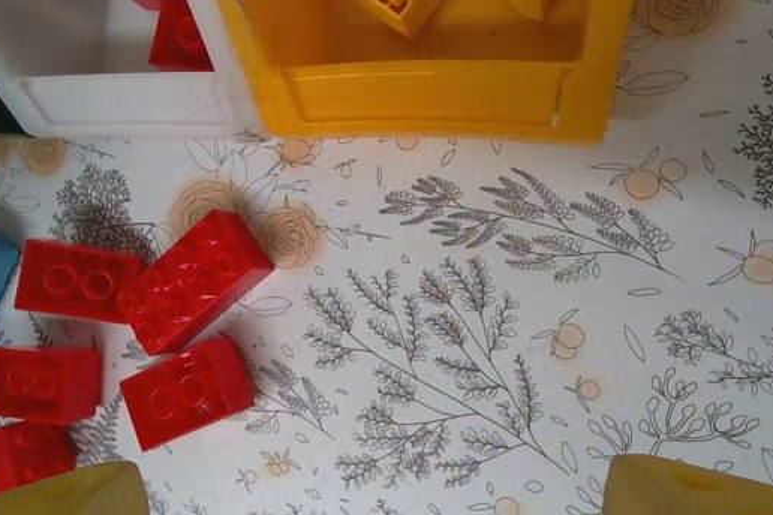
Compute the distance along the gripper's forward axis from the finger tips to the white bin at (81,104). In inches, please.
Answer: 7.0
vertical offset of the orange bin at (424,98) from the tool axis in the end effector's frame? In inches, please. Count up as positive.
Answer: 1.5
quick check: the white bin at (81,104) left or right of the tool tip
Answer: left
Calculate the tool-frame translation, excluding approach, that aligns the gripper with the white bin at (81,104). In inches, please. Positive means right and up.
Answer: -4.7, 1.2
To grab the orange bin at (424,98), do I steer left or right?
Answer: right
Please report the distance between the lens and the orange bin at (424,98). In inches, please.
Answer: 7.7
